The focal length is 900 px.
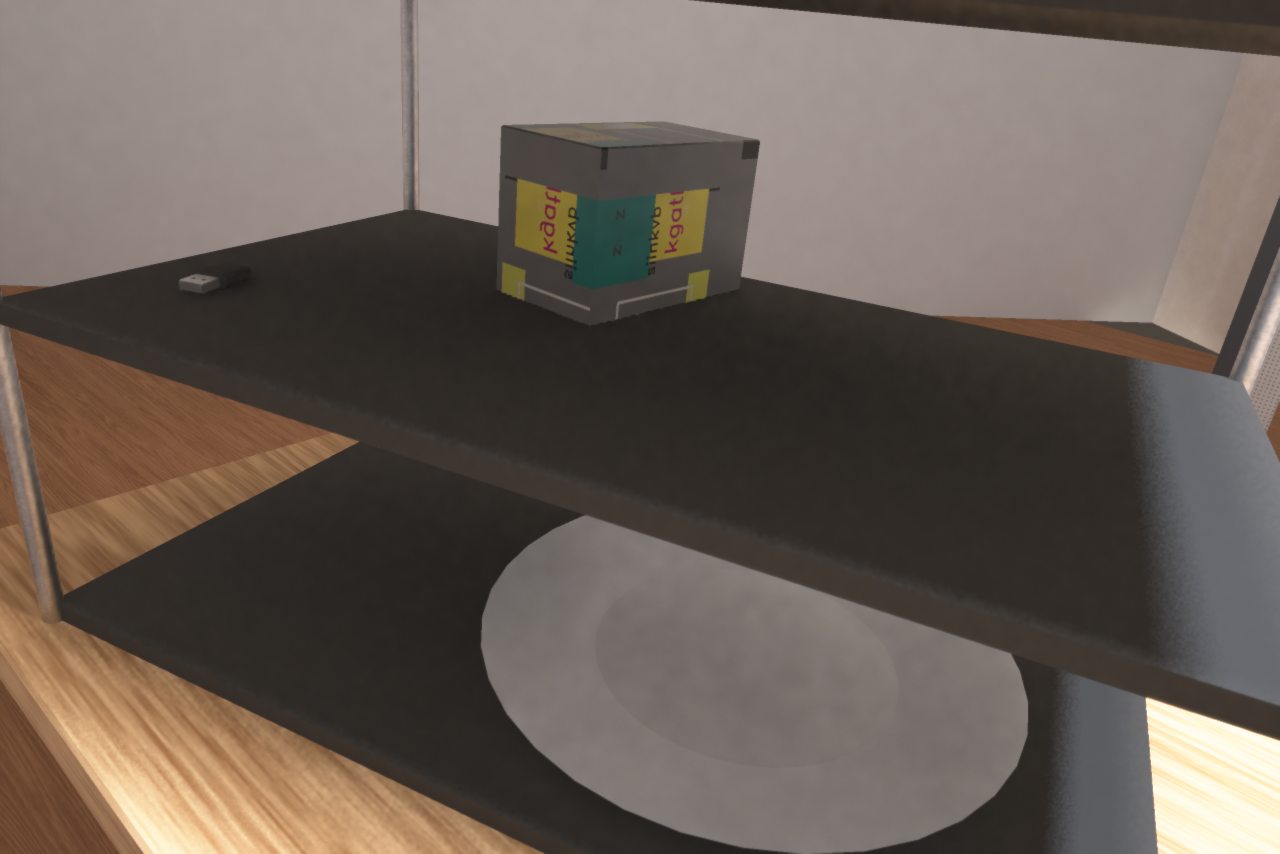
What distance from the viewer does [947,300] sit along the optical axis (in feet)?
14.68

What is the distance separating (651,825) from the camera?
349 mm

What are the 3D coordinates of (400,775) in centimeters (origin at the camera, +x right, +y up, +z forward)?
(-9.7, -14.1, 36.5)

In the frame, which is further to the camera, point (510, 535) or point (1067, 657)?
point (510, 535)

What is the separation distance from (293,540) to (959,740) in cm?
35.6

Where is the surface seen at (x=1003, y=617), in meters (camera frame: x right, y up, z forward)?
(0.094, -0.049, 0.233)

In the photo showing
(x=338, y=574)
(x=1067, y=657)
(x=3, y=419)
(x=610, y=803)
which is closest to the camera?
(x=1067, y=657)

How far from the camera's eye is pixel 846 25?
3822 millimetres

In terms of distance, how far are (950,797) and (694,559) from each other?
0.640ft

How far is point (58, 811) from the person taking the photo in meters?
1.42

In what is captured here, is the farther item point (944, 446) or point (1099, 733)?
point (1099, 733)

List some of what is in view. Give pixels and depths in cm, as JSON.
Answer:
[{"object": "plate", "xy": [745, 696], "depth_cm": 41.5}]

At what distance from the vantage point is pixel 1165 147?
434.7 cm

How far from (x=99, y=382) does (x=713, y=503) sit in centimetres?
313.6

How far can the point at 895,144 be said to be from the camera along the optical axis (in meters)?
4.08

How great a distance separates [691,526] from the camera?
26.4cm

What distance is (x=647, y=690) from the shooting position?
0.41 meters

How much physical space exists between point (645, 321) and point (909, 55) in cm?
400.2
